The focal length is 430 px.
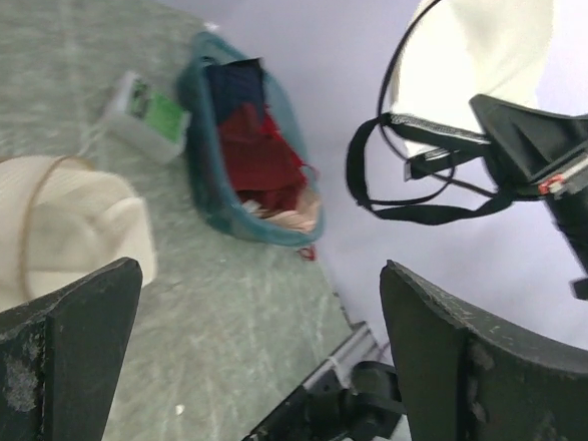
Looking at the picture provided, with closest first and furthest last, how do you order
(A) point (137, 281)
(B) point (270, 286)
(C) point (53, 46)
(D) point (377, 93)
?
1. (A) point (137, 281)
2. (C) point (53, 46)
3. (B) point (270, 286)
4. (D) point (377, 93)

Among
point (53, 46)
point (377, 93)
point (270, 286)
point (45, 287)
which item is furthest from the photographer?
point (377, 93)

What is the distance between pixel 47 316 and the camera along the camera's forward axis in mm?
90

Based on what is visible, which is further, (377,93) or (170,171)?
(377,93)

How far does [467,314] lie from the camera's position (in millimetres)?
96

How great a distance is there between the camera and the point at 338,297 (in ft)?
2.768

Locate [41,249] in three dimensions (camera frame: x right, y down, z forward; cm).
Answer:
(-24.9, 2.8, 41.5)

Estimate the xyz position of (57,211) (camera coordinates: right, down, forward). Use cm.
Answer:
(-24.9, -0.9, 44.2)

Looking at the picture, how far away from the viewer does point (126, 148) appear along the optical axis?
1.844 feet

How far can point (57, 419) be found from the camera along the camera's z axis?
92 mm

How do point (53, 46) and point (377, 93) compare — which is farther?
point (377, 93)

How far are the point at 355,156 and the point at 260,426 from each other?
0.366m

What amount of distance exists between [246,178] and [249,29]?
0.436 meters

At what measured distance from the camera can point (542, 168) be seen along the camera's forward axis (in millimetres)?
344

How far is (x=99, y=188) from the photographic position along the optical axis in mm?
421

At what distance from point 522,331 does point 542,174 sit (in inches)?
11.70

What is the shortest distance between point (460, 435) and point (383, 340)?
2.711ft

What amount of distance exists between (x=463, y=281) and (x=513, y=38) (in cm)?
51.3

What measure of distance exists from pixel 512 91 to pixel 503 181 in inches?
2.86

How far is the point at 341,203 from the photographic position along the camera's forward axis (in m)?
0.849

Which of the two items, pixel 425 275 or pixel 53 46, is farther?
pixel 425 275

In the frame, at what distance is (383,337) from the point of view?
34.33 inches

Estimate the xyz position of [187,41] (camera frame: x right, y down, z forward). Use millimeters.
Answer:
(-200, -337, 800)
